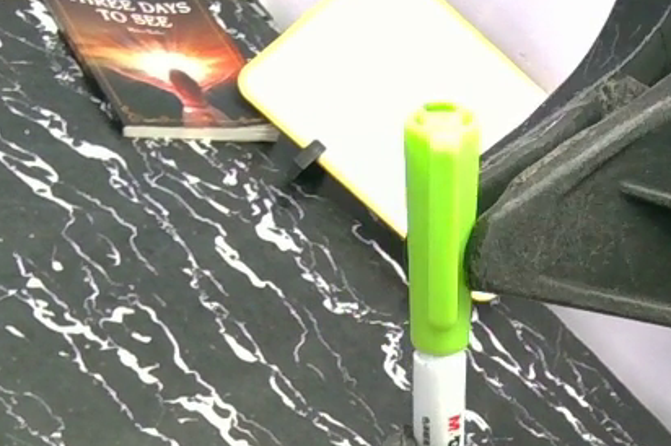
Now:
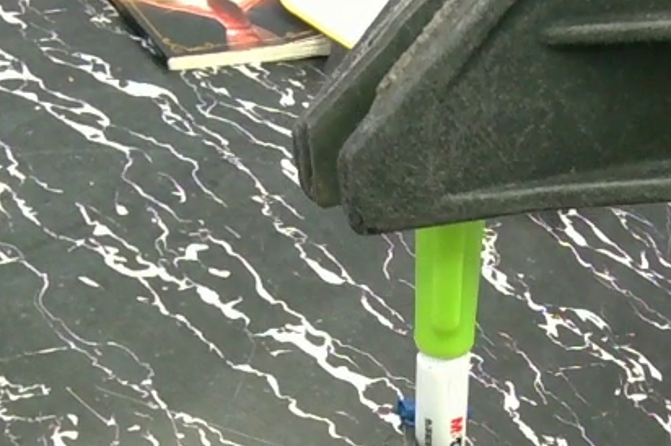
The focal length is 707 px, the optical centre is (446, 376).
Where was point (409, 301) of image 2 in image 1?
[314, 384]
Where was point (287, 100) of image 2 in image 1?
[230, 179]
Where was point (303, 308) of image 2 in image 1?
[215, 381]
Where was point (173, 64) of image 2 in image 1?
[128, 131]
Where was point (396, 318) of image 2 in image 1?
[299, 400]
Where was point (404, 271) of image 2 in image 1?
[313, 356]
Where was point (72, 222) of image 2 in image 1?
[7, 271]
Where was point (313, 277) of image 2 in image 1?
[228, 352]
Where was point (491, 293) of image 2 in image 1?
[389, 387]
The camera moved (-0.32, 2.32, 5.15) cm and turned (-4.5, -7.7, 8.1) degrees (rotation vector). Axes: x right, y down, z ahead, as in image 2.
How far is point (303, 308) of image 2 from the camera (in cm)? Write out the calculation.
Match in image 1: (215, 381)
Lens distortion: small
Without the rotation = (215, 381) rotated by (4.5, 7.7, -8.1) degrees = (315, 351)
Parallax in y = 351 - 308 = 43 px
Pixels from centre = 351 - 376 = -25 px
Depth = (focal length × move down - pixels from centre × move ahead) / parallax = (707 × 2.32 - (-25) × 5.15) / 43 = (1640.24 - (-128.75)) / 43 = 1768.99 / 43 = 41.1 cm
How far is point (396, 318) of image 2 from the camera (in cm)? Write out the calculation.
Match in image 1: (299, 400)
Lens distortion: small
Without the rotation = (299, 400) rotated by (4.5, 7.7, -8.1) degrees = (397, 358)
Parallax in y = 358 - 318 = 40 px
Pixels from centre = 358 - 376 = -18 px
Depth = (focal length × move down - pixels from centre × move ahead) / parallax = (707 × 2.32 - (-18) × 5.15) / 40 = (1640.24 - (-92.7)) / 40 = 1732.94 / 40 = 43.3 cm
